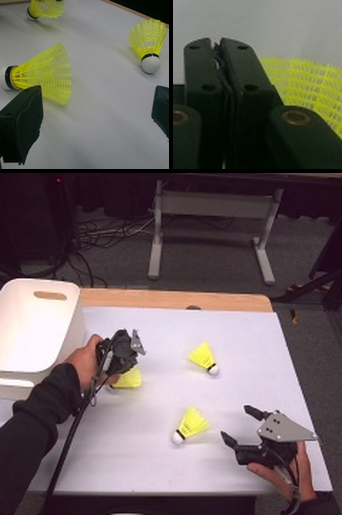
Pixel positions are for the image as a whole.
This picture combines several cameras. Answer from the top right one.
- 3D dist the spot at pixel (x=258, y=0) to the spot at pixel (x=282, y=85): 1.9 inches
- measured depth of the spot at pixel (x=341, y=23): 6.1 inches
- camera-to-spot at pixel (x=282, y=85) distance: 5.3 inches
- the spot at pixel (x=214, y=127) range from camera: 3.4 inches
- nearest to cam (the spot at pixel (x=258, y=0)|the spot at pixel (x=243, y=113)): the spot at pixel (x=243, y=113)
- distance from the spot at pixel (x=243, y=113) to the spot at pixel (x=341, y=23): 3.4 inches
